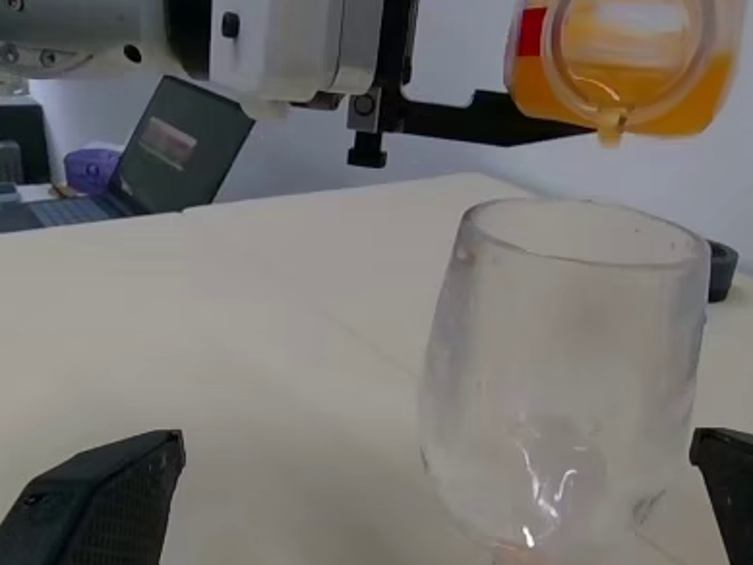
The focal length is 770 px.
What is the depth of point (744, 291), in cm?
66.5
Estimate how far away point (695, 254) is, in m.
0.172
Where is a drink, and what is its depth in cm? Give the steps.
Pixel: (618, 78)
Endpoints: (512, 29), (736, 60)
Apparent size = √((736 − 512)² + (60 − 29)²) = 226 px
Physical size ≈ 5.3 cm
Depth = focal length × physical size ÷ apparent size = 770 × 5.3 ÷ 226 = 18.1 cm
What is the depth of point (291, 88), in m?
0.189
